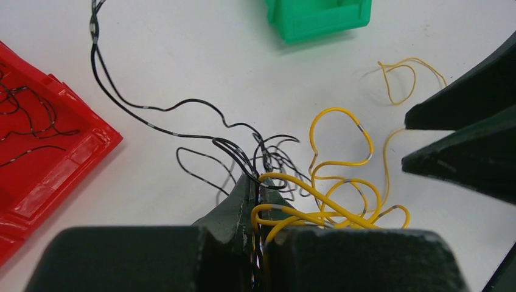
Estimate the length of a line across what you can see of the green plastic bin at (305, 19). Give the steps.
True size ≈ 13.1 cm
Edge pixels: (269, 21), (369, 21)
Size in the image = 369 - 269 = 100 px
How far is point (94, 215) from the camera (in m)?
0.266
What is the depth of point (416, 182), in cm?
31.2
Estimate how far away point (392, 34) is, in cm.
38.2
